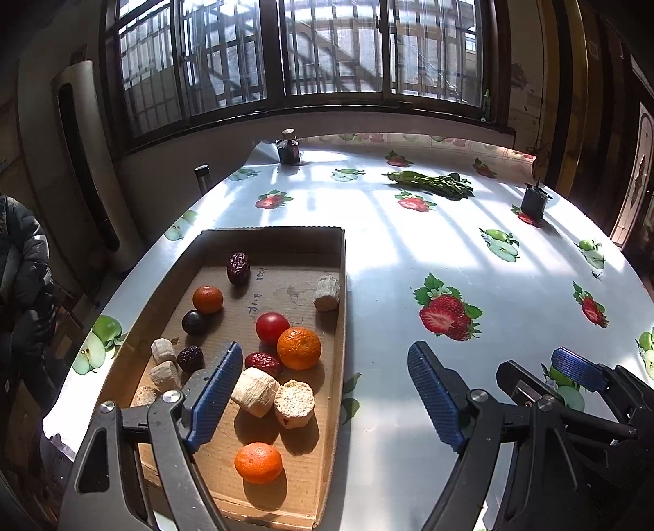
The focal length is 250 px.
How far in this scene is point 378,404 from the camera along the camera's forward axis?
0.175m

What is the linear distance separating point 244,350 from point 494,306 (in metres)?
0.272

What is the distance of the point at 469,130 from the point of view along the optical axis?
107.2 cm

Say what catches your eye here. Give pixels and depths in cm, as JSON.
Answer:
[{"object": "tomato", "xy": [272, 327], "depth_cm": 20.7}, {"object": "cardboard tray", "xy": [342, 286], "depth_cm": 23.8}, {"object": "red date", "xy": [263, 363], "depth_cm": 18.4}]

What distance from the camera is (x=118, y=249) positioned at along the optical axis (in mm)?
1376

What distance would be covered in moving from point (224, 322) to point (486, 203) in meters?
0.521

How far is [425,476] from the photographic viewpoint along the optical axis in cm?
12.3

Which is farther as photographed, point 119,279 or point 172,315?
point 119,279

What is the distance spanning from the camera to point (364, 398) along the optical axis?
18.0 cm

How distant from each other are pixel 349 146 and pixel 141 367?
708mm

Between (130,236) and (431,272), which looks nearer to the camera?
(431,272)

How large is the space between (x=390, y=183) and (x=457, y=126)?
3.228 feet

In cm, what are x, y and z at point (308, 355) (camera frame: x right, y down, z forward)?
(-1.5, 6.9, 18.6)

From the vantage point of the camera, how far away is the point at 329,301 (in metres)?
0.236

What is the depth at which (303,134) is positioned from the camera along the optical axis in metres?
1.221

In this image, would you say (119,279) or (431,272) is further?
(119,279)

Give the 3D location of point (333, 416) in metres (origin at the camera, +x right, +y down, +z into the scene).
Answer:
(0.004, 0.103, 0.150)

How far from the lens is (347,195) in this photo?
0.465 m
